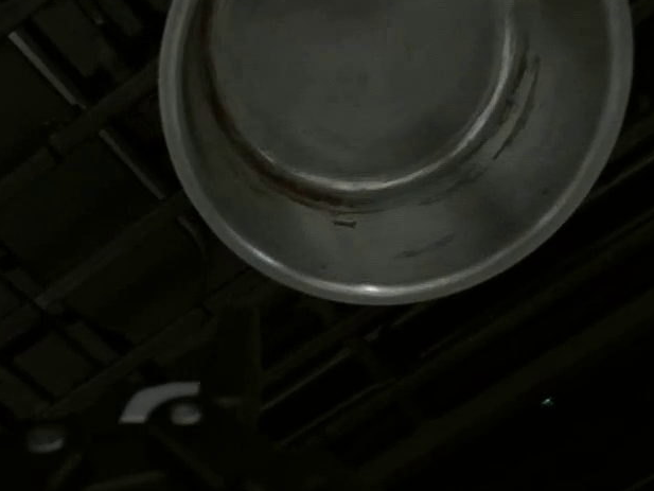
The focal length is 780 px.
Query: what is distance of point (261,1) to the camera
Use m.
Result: That's 0.309 m.
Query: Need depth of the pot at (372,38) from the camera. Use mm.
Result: Depth: 322 mm.
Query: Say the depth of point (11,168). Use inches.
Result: Approximately 13.7 in.
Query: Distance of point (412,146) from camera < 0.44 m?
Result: Yes.
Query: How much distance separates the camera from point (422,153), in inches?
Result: Roughly 13.7 in from the viewpoint.
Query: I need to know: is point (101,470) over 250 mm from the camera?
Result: No.
